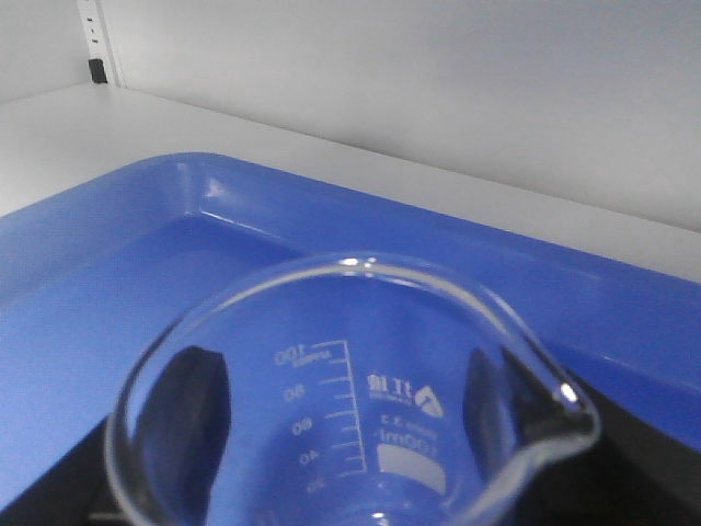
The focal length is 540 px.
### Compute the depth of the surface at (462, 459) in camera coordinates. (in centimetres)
12cm

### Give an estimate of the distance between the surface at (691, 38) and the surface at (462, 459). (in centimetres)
25cm

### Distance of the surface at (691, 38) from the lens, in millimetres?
263mm

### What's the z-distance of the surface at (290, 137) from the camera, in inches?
17in

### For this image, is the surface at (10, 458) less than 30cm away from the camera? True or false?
true

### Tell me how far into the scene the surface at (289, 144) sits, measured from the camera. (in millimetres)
416mm

